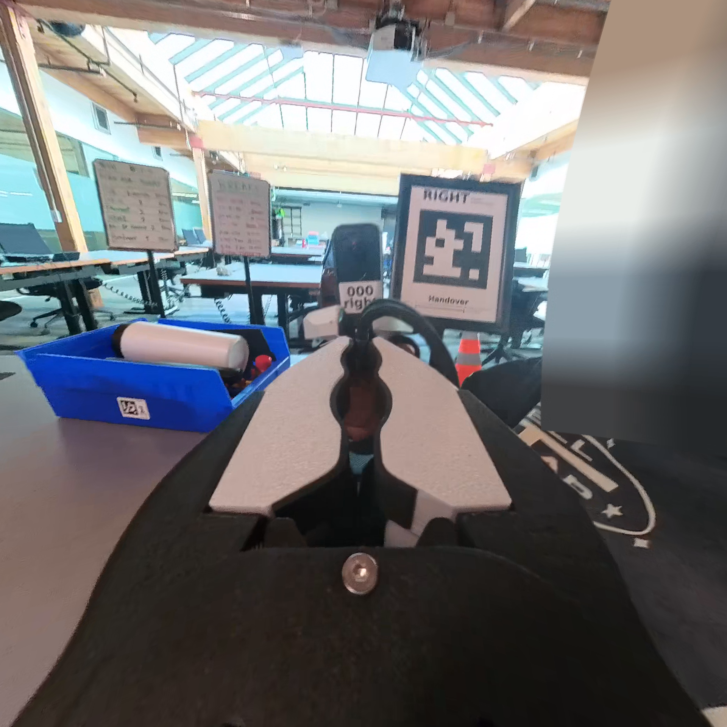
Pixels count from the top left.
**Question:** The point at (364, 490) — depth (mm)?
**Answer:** 318 millimeters or so.

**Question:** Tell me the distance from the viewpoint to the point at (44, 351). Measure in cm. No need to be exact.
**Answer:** Close to 43 centimeters.

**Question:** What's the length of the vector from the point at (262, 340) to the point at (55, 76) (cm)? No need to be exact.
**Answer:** ~691 centimeters

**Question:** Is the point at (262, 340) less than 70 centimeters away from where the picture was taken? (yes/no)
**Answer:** Yes

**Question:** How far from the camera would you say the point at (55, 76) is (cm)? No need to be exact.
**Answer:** That's 431 centimeters.

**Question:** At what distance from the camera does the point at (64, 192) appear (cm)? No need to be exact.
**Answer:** The camera is 349 centimeters from the point at (64, 192).

